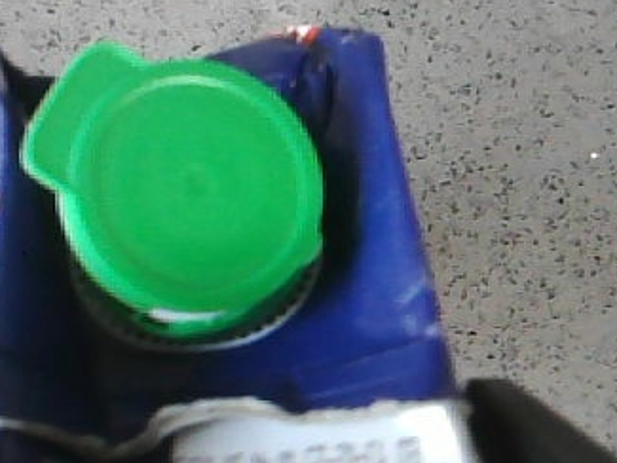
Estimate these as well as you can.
- Where in the image can you see a green cap?
- (177, 196)
- Checking: how far is the spot at pixel (340, 386) from my camera right now (centimeters)?
- 10.7 cm
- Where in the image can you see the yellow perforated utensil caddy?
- No yellow perforated utensil caddy in view, so I can't say.
